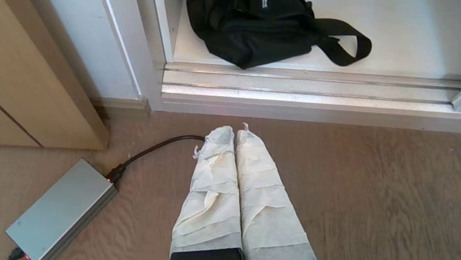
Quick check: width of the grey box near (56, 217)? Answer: 11.2 cm.
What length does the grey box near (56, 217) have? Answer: 21.5 cm.
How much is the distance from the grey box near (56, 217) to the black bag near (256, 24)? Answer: 60.3 cm.
